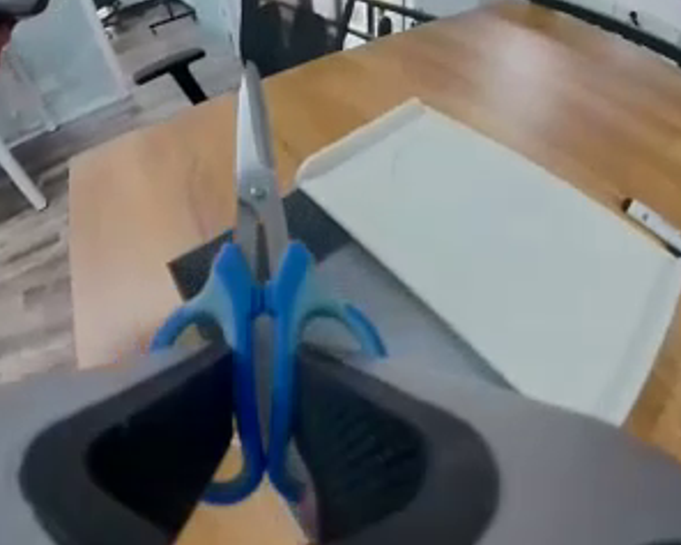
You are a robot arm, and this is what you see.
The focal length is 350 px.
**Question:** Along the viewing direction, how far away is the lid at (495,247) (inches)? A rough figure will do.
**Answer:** 8 in

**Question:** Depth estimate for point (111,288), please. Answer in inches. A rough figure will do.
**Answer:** 11 in

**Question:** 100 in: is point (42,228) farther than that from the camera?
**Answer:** nope

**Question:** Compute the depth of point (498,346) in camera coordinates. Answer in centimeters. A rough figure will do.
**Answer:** 18 cm

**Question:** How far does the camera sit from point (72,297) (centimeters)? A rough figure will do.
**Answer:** 28 cm

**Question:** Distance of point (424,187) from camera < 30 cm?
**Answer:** yep

